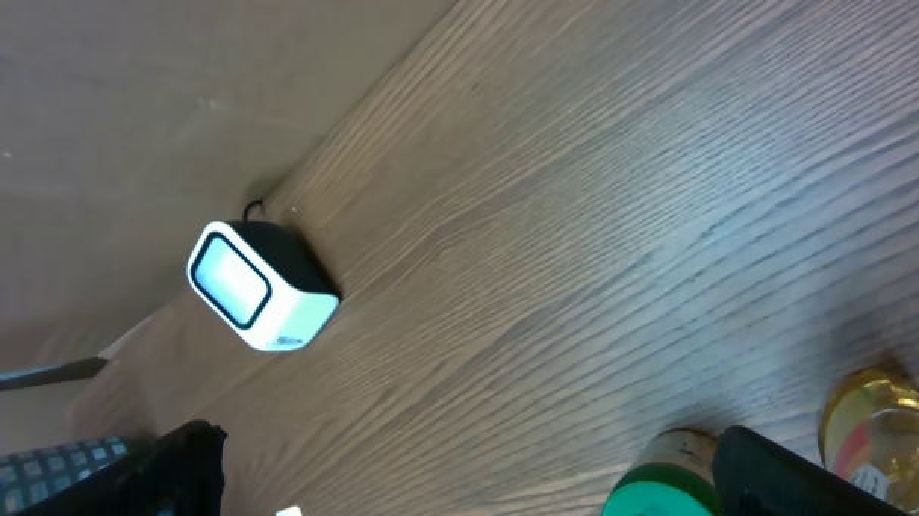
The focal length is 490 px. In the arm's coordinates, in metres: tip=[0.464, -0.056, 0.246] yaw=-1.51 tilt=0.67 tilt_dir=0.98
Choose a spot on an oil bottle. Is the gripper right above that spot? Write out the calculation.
Oil bottle: pixel (884, 432)
Where the gripper would land: (693, 313)
Gap right in the picture ≈ 0.088 m
Gap up in the picture ≈ -0.037 m
Picture right, in the arm's axes = (cos(yaw), sin(yaw)) = (cos(-1.51), sin(-1.51)) = (0.061, -0.998)
Picture up, in the arm's axes = (-sin(yaw), cos(yaw)) = (0.998, 0.061)
Move = gap right × picture right + gap up × picture up = 0.088 × (0.061, -0.998) + (-0.037) × (0.998, 0.061) = (-0.032, -0.090) m
New position = tip + move = (0.464, -0.056) + (-0.032, -0.090) = (0.432, -0.146) m
Length of the move = √((-0.032)² + (-0.090)²) = 0.096 m
Lined up (within 0.02 m)? 0.096 ≥ 0.02, so no
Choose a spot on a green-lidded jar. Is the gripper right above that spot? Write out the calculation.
Green-lidded jar: pixel (654, 513)
Where the gripper would land: (693, 313)
Gap right in the picture ≈ -0.003 m
Gap up in the picture ≈ -0.093 m
Picture right, in the arm's axes = (cos(yaw), sin(yaw)) = (cos(-1.51), sin(-1.51)) = (0.061, -0.998)
Picture up, in the arm's axes = (-sin(yaw), cos(yaw)) = (0.998, 0.061)
Move = gap right × picture right + gap up × picture up = -0.003 × (0.061, -0.998) + (-0.093) × (0.998, 0.061) = (-0.093, -0.003) m
New position = tip + move = (0.464, -0.056) + (-0.093, -0.003) = (0.371, -0.059) m
Length of the move = √((-0.093)² + (-0.003)²) = 0.093 m
Lined up (within 0.02 m)? 0.093 ≥ 0.02, so no
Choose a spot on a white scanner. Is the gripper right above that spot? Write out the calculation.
White scanner: pixel (259, 288)
Where the gripper would land: (693, 313)
Gap right in the picture ≈ -0.358 m
Gap up in the picture ≈ 0.002 m
Picture right, in the arm's axes = (cos(yaw), sin(yaw)) = (cos(-1.51), sin(-1.51)) = (0.061, -0.998)
Picture up, in the arm's axes = (-sin(yaw), cos(yaw)) = (0.998, 0.061)
Move = gap right × picture right + gap up × picture up = -0.358 × (0.061, -0.998) + 0.002 × (0.998, 0.061) = (-0.020, 0.357) m
New position = tip + move = (0.464, -0.056) + (-0.020, 0.357) = (0.444, 0.301) m
Length of the move = √((-0.020)² + 0.357²) = 0.358 m
Lined up (within 0.02 m)? 0.358 ≥ 0.02, so no
